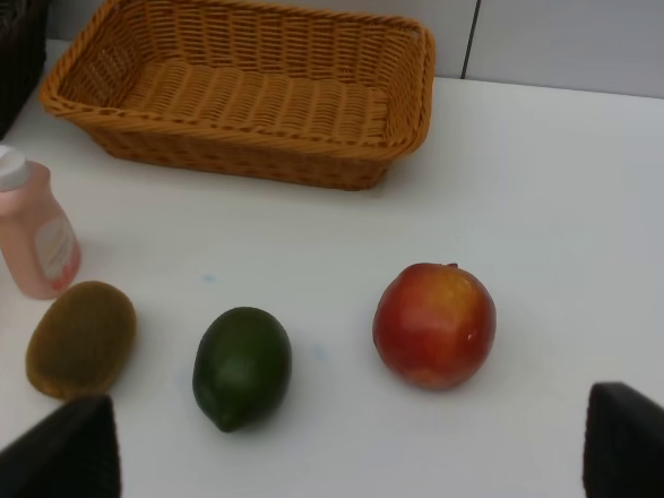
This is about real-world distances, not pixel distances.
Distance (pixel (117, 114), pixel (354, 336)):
0.242m.
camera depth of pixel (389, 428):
0.421m.
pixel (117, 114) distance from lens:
0.513m.
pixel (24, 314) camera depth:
0.473m.
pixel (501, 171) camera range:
0.596m.
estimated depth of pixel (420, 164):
0.599m.
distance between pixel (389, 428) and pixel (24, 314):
0.261m.
